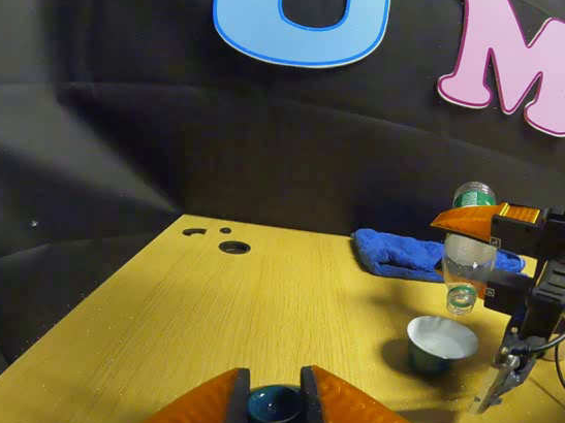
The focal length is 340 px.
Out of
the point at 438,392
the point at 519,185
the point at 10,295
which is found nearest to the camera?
the point at 438,392

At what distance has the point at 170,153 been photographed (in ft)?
1.915

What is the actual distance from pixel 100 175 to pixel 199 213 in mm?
219

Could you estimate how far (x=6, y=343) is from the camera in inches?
18.56

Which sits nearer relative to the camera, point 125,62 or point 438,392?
point 438,392

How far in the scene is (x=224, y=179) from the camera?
611 millimetres

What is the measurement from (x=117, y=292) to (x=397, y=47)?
59.2 cm

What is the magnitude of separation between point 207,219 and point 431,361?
53.2cm

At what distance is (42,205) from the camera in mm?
509

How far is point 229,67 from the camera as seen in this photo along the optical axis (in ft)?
1.632

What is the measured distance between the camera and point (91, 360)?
237 millimetres

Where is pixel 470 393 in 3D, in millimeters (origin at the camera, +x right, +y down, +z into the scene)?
(194, 205, 246)

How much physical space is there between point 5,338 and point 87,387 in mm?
524

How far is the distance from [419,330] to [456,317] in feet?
0.465

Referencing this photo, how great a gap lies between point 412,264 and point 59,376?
1.733ft

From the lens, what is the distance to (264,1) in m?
0.436

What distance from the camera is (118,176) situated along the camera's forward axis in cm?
58.6

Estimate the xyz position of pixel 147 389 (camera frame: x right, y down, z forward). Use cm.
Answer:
(-11.2, 16.8, 22.2)

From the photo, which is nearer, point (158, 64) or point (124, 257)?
point (158, 64)

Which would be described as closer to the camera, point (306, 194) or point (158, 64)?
point (158, 64)

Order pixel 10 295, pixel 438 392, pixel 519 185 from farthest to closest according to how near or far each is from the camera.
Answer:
pixel 519 185 > pixel 10 295 > pixel 438 392

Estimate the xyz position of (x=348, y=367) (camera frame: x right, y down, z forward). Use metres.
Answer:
(0.068, 0.176, 0.291)

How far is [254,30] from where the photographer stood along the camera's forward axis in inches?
18.03
